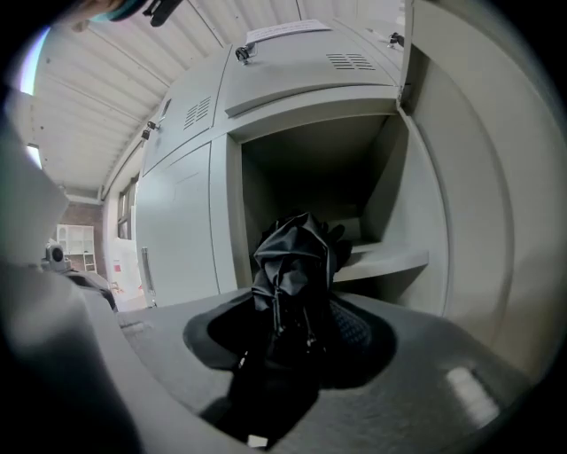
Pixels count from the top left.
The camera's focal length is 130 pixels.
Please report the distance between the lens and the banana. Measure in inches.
I don't see a banana.
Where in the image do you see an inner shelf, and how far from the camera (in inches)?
x=383, y=258, 6.5 in
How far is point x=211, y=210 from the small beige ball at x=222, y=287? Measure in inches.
I don't see the small beige ball anywhere in the frame.
